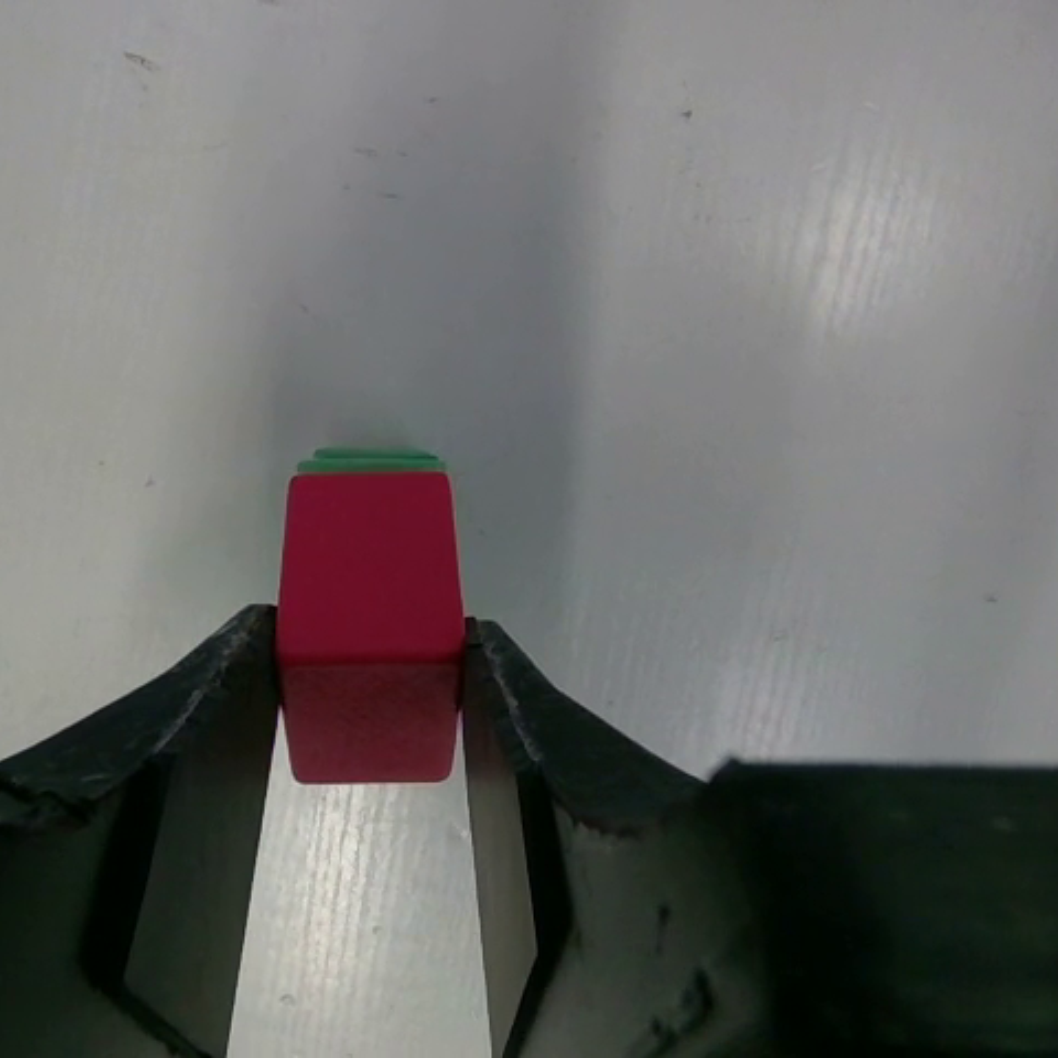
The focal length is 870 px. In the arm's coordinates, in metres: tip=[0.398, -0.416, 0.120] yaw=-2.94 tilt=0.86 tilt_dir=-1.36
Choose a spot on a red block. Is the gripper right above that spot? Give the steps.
Red block: pixel (371, 629)
Spot straight below the gripper: (368, 633)
Error right in the image ~ 0.001 m
Error up in the image ~ 0.002 m
Image right, in the arm's axes = (cos(yaw), sin(yaw)) = (cos(-2.94), sin(-2.94)) = (-0.980, -0.200)
Image up, in the arm's axes = (-sin(yaw), cos(yaw)) = (0.200, -0.980)
Move = error right * image right + error up * image up = 0.001 * (-0.980, -0.200) + 0.002 * (0.200, -0.980) = (-0.001, -0.002) m
Target = tip + move = (0.398, -0.416) + (-0.001, -0.002) = (0.397, -0.418) m
Distance to move = sqrt((-0.001)**2 + (-0.002)**2) = 0.002 m
Lined up (within 0.02 m)? 0.002 < 0.02, so yes
